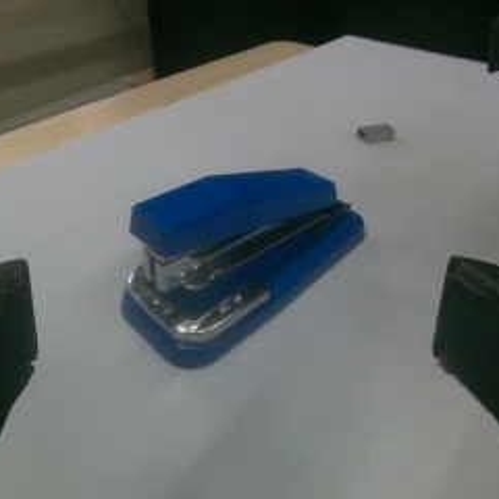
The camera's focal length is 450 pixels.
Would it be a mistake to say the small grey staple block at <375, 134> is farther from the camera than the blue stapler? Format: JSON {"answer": "no"}
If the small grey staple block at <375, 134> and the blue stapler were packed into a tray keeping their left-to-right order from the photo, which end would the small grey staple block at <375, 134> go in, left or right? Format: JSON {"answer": "right"}
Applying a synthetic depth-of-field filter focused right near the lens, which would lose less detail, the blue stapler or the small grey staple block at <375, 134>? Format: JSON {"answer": "the blue stapler"}
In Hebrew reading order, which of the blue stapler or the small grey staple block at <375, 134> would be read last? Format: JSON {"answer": "the blue stapler"}
